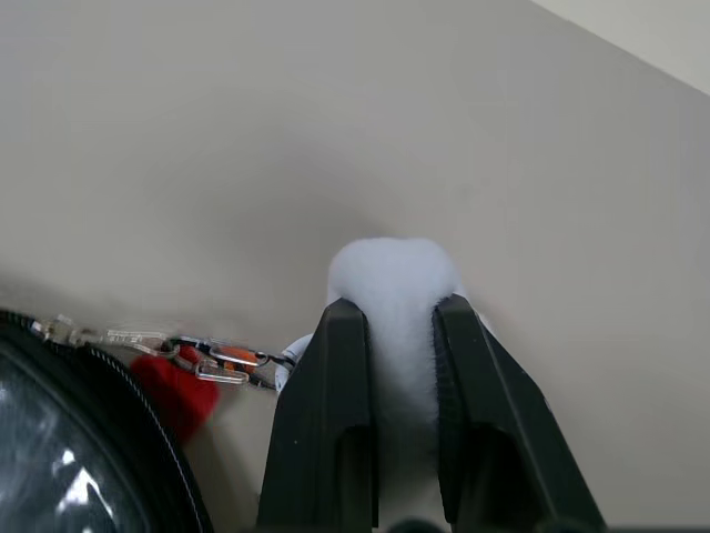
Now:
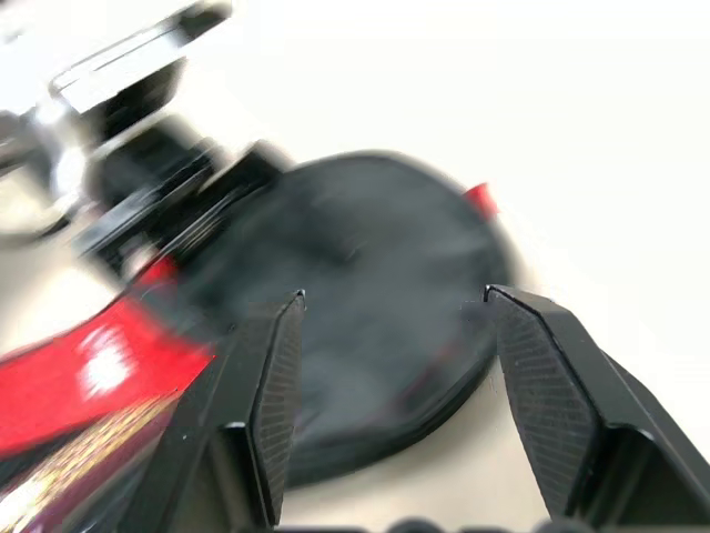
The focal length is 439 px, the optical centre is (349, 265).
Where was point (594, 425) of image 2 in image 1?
on the gripper
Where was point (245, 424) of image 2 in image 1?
on the gripper
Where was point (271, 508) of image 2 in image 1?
on the gripper
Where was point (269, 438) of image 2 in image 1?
on the gripper
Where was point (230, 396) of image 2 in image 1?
on the gripper
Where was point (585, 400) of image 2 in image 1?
on the gripper
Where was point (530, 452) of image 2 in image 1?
on the gripper
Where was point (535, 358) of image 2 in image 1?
on the gripper
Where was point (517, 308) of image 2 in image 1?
on the gripper
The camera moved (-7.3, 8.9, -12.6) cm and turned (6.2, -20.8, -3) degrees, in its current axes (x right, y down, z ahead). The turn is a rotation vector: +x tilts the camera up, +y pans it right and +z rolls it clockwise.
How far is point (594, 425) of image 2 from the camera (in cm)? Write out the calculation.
Same point in image 1: it moves with the camera, so can't triangulate
Depth ≈ 6.1 cm
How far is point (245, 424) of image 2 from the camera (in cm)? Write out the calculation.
Same point in image 1: it moves with the camera, so can't triangulate
Depth ≈ 6.0 cm
